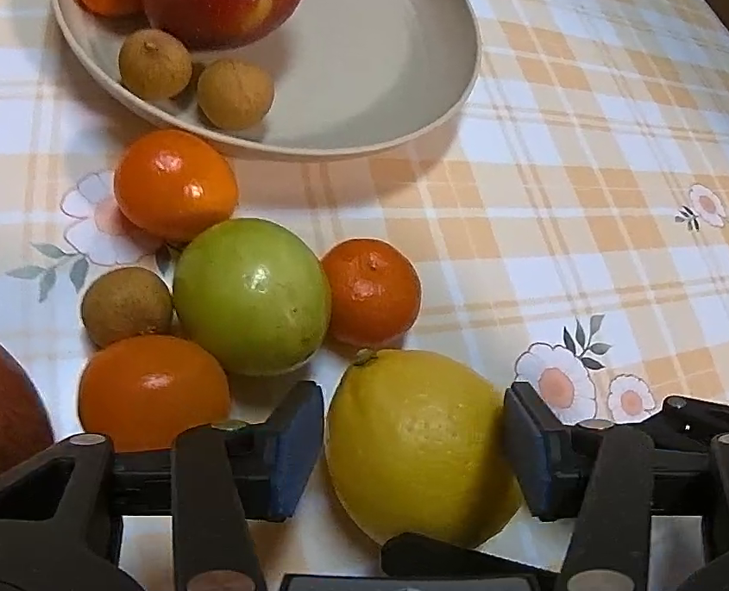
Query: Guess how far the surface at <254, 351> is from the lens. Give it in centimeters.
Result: 17.6 cm.
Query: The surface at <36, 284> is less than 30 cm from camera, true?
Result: Yes.
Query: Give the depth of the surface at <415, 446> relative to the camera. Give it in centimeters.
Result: 14.9 cm.
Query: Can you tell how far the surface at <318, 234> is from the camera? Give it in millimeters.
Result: 239 mm.
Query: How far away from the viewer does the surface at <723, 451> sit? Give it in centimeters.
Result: 8.6 cm.
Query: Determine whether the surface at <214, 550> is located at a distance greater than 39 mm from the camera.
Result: Yes.
